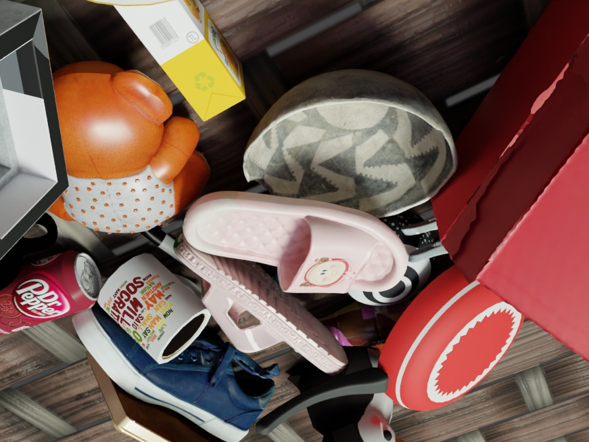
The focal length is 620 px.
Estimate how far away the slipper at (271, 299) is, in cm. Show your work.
Edges: (182, 239), (342, 369)
Actual size parallel to the image plane ≈ 22.0 cm
Size in pixels = sqrt((342 - 182)^2 + (369 - 239)^2) = 206 px
Distance = focal length * actual size / size in pixels = 620 * 22.0 / 206 = 66.2 cm
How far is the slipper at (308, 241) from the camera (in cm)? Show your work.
Edges: (183, 232), (408, 259)
Actual size parallel to the image plane ≈ 21.3 cm
Size in pixels = sqrt((408 - 183)^2 + (259 - 232)^2) = 227 px
Distance = focal length * actual size / size in pixels = 620 * 21.3 / 227 = 58.2 cm
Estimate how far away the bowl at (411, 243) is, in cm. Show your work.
Edges: (415, 212), (373, 306)
Actual size parallel to the image plane ≈ 11.3 cm
Size in pixels = sqrt((415 - 373)^2 + (306 - 212)^2) = 103 px
Distance = focal length * actual size / size in pixels = 620 * 11.3 / 103 = 68.0 cm
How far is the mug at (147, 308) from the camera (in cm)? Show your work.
Edges: (117, 269), (192, 342)
Actual size parallel to the image plane ≈ 11.1 cm
Size in pixels = sqrt((192 - 117)^2 + (342 - 269)^2) = 105 px
Distance = focal length * actual size / size in pixels = 620 * 11.1 / 105 = 65.5 cm
